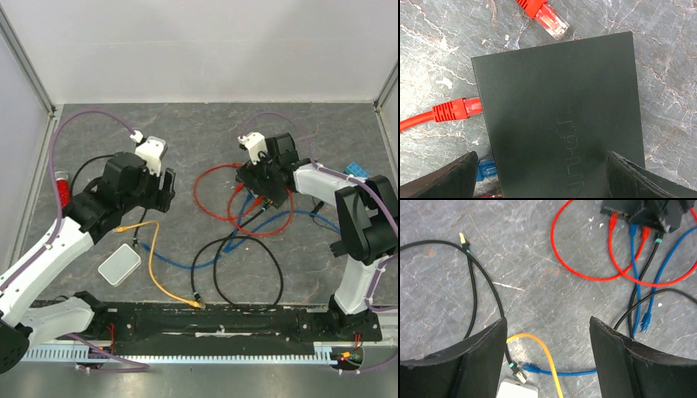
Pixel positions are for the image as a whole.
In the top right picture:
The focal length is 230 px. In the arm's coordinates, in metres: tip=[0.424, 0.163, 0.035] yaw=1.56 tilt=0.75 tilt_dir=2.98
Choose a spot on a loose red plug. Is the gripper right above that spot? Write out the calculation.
Loose red plug: pixel (550, 19)
Spot straight below the gripper: (541, 156)
Error right in the image ≈ 0.008 m
Error up in the image ≈ 0.087 m
Image right, in the arm's axes = (cos(yaw), sin(yaw)) = (cos(1.56), sin(1.56)) = (0.011, 1.000)
Image up, in the arm's axes = (-sin(yaw), cos(yaw)) = (-1.000, 0.011)
Move = error right × image right + error up × image up = 0.008 × (0.011, 1.000) + 0.087 × (-1.000, 0.011) = (-0.087, 0.009) m
Target = tip + move = (0.424, 0.163) + (-0.087, 0.009) = (0.337, 0.172) m
Length of the move = √((-0.087)² + 0.009²) = 0.087 m
Lined up (within 0.02 m)? 0.087 ≥ 0.02, so no
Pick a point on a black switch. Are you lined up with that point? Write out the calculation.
Black switch: pixel (558, 97)
Spot straight below the gripper: (541, 156)
Error right in the image ≈ 0.011 m
Error up in the image ≈ 0.037 m
Image right, in the arm's axes = (cos(yaw), sin(yaw)) = (cos(1.56), sin(1.56)) = (0.011, 1.000)
Image up, in the arm's axes = (-sin(yaw), cos(yaw)) = (-1.000, 0.011)
Move = error right × image right + error up × image up = 0.011 × (0.011, 1.000) + 0.037 × (-1.000, 0.011) = (-0.037, 0.011) m
Target = tip + move = (0.424, 0.163) + (-0.037, 0.011) = (0.387, 0.174) m
Length of the move = √((-0.037)² + 0.011²) = 0.039 m
Lined up (within 0.02 m)? 0.039 ≥ 0.02, so no
